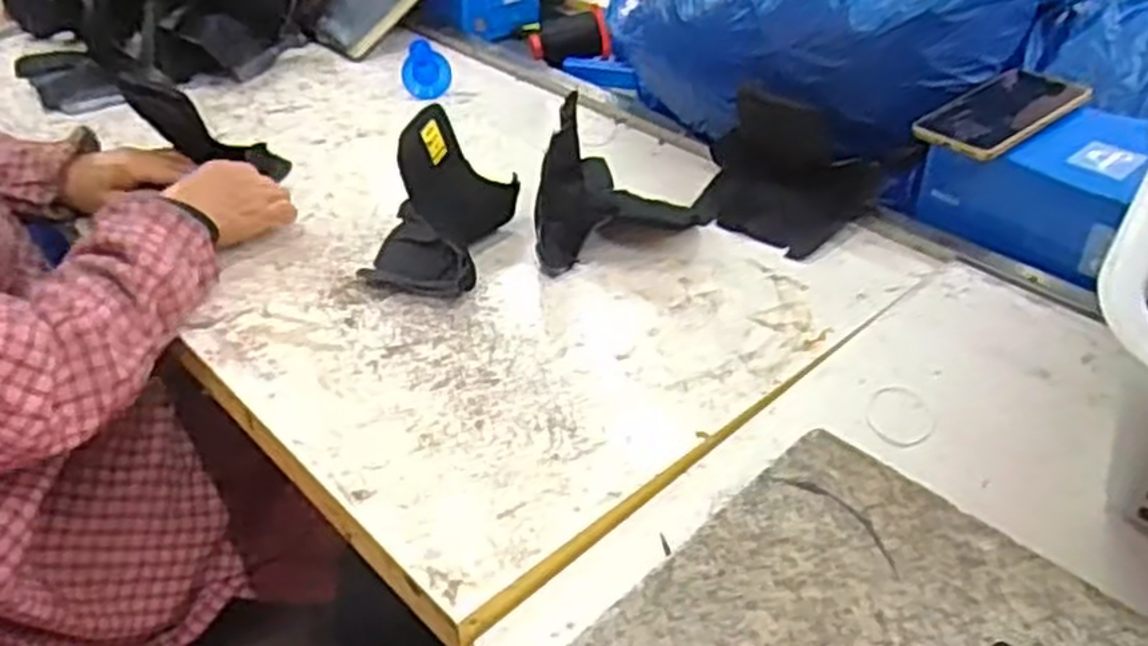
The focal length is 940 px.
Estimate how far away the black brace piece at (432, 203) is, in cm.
80.7
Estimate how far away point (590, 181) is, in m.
0.79
